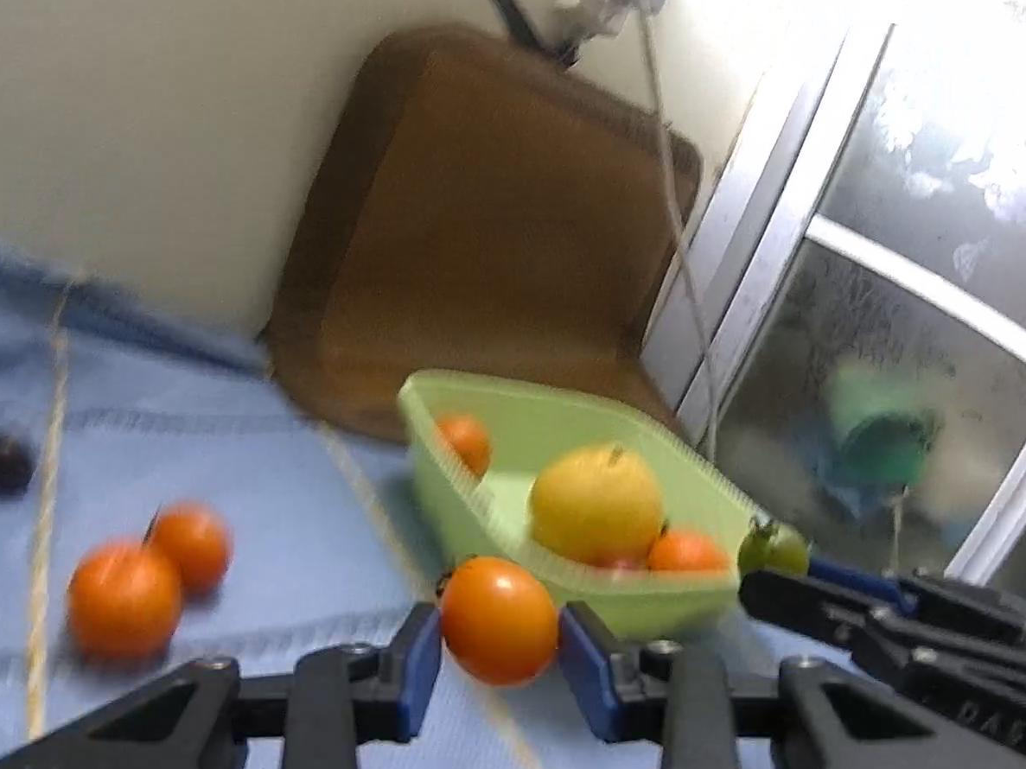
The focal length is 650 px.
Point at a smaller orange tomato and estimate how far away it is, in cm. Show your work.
Pixel: (462, 430)
Endpoints: (450, 415), (489, 464)
Size in pixels = √((489 - 450)² + (464 - 415)²) = 63 px
Actual size ≈ 3.3 cm
Depth = focal length · actual size / size in pixels = 650 · 3.3 / 63 = 34.0 cm
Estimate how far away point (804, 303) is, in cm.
60.8
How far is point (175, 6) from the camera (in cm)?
27.7
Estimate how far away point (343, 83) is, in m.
0.370
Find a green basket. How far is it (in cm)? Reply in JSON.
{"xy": [534, 426], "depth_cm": 39.3}
